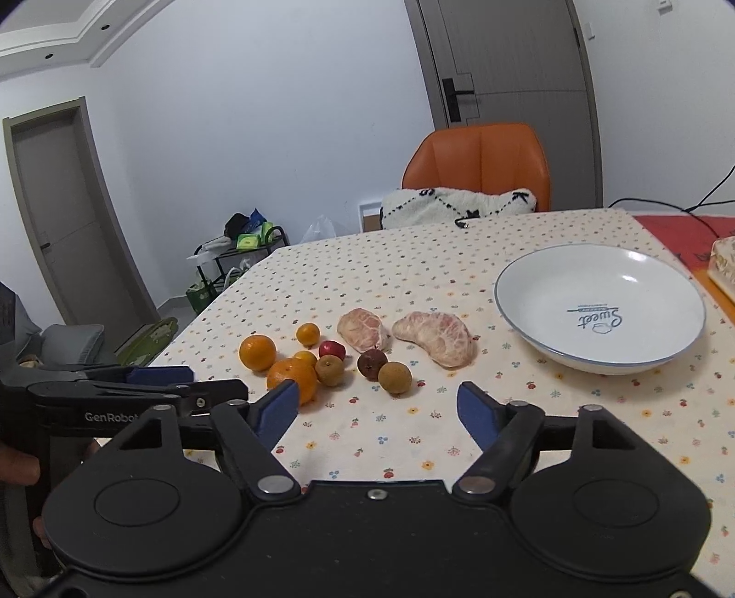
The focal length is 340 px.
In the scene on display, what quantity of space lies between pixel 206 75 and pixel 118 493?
91.60 inches

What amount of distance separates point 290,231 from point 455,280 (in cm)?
178.0

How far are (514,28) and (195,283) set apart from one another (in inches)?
99.76

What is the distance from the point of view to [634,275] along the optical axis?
286 mm

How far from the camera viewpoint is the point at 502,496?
54 millimetres

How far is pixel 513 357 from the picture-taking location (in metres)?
0.27

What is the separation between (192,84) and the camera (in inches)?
63.48

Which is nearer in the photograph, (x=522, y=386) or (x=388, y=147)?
(x=522, y=386)

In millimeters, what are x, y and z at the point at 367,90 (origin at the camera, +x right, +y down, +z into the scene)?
(-51, -1091, 1521)

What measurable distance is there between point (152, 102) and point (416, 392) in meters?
2.60

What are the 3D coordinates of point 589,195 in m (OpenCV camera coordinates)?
(1.143, -0.582, 1.528)

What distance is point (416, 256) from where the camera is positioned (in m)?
0.50

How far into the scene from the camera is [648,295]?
0.26 meters

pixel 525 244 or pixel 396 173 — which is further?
pixel 396 173

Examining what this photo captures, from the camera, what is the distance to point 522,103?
1.38 m

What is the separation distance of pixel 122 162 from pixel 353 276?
268.7 centimetres

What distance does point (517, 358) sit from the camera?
26.6 centimetres

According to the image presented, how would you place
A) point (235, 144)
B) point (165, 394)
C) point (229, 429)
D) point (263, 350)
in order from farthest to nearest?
point (235, 144) > point (263, 350) > point (165, 394) > point (229, 429)

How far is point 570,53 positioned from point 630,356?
177.1cm

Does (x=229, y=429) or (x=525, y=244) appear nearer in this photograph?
(x=229, y=429)

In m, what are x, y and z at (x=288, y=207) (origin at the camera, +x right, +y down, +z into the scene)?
(-0.525, -0.574, 1.943)

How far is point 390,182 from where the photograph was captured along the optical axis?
1758 mm

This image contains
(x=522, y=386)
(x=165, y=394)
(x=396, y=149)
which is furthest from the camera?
(x=396, y=149)
